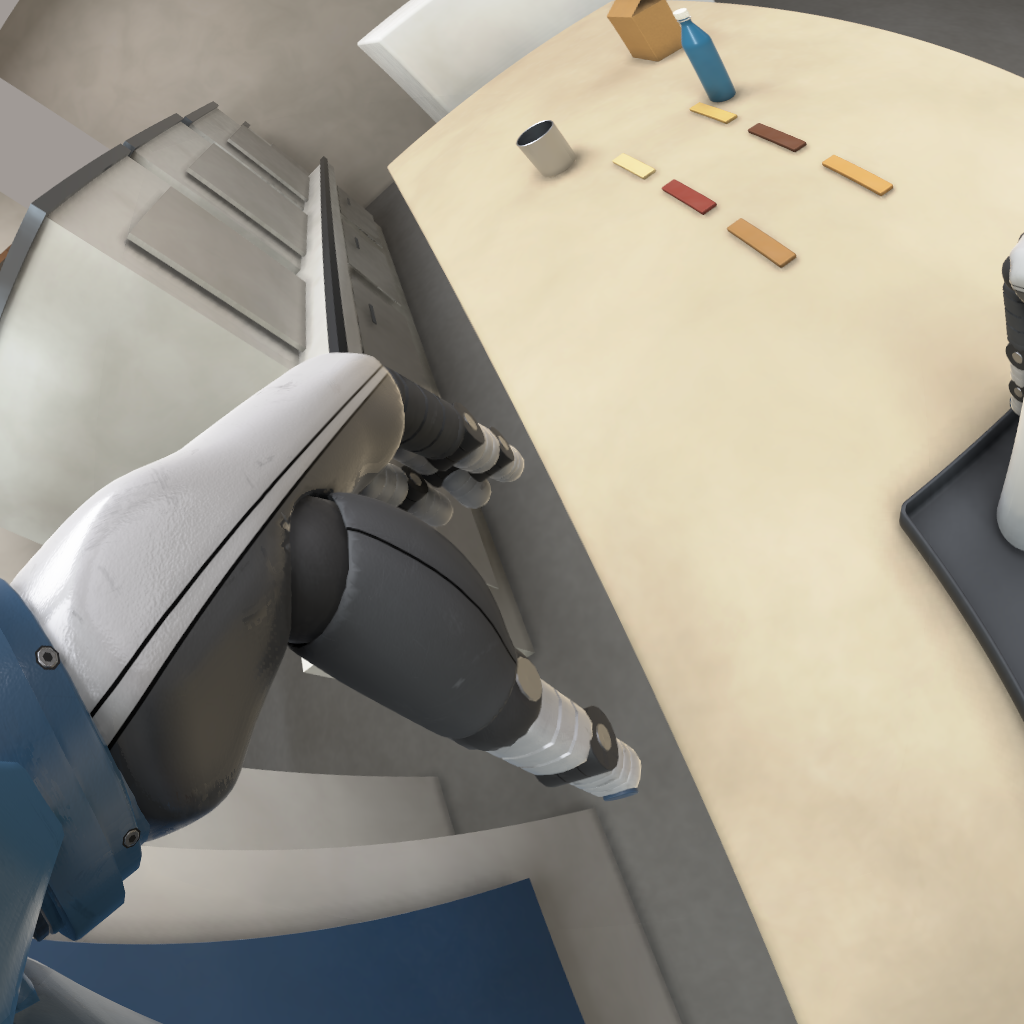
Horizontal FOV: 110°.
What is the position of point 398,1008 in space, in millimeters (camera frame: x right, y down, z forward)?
(-151, 662, 479)

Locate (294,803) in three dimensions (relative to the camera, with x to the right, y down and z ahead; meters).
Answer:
(-0.545, 0.730, 1.120)

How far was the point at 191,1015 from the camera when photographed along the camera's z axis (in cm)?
29.8

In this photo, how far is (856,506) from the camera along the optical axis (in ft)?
1.41

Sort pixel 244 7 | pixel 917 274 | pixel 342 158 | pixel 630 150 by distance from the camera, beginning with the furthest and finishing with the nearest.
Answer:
pixel 342 158, pixel 244 7, pixel 630 150, pixel 917 274

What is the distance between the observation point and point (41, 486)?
4.825 feet

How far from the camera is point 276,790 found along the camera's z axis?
3.624 feet

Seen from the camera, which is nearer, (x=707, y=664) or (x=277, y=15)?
(x=707, y=664)

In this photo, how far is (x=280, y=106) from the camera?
320.6 centimetres

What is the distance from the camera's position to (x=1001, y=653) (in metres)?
0.28

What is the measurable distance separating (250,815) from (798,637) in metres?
1.20

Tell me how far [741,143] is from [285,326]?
1.49 m

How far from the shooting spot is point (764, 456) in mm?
506

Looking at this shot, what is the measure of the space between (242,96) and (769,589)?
4940mm

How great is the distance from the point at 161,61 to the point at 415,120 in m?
2.31

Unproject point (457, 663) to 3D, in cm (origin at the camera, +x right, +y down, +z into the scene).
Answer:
(-1.2, 3.4, 11.4)

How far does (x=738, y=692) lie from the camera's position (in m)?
0.44

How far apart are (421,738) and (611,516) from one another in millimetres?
1409

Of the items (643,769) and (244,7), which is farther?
(244,7)

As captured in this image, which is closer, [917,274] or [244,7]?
[917,274]

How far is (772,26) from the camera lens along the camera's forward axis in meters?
0.76

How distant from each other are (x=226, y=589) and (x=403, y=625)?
0.04 metres

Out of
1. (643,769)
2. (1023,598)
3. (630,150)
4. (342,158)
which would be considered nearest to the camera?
(1023,598)
